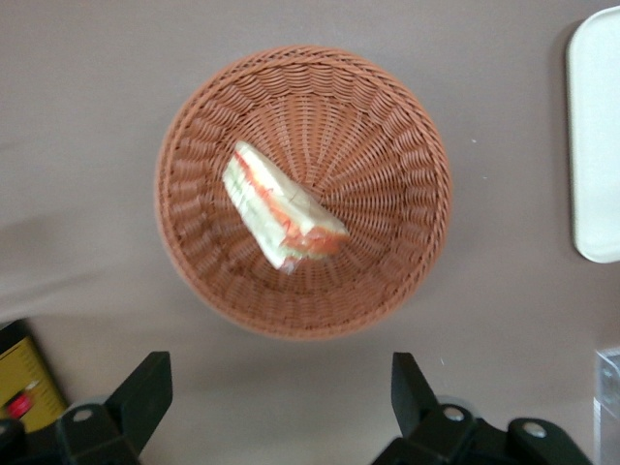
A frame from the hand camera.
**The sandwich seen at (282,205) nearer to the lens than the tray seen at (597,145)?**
yes

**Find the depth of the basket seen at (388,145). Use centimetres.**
The depth is 39.8 centimetres.

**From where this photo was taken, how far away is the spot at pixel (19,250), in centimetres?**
Somewhere near 44.3 centimetres.

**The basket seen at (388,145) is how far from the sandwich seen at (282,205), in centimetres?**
Roughly 15.0 centimetres.

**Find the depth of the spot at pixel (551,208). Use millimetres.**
The camera is 423 millimetres from the spot at pixel (551,208).

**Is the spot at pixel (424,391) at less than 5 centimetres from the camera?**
no

